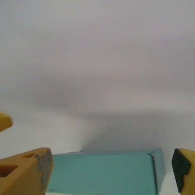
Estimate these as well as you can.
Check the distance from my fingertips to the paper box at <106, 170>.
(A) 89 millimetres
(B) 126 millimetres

(A) 89 millimetres

